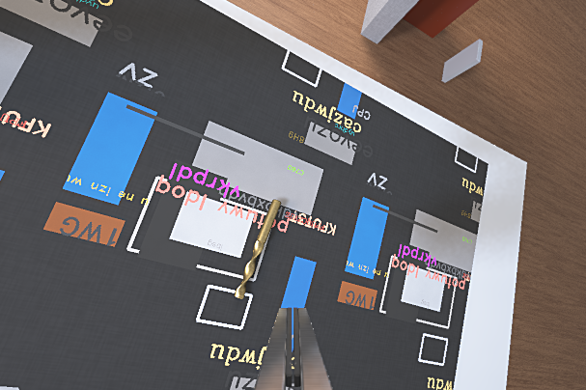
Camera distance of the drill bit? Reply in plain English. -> Measured from the camera, the drill bit is 8.9 in away.
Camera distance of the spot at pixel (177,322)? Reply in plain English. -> Measured from the camera, the spot at pixel (177,322) is 8.1 in away.
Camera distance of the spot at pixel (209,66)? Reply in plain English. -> Measured from the camera, the spot at pixel (209,66) is 9.0 in away.
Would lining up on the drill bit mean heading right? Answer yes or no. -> no
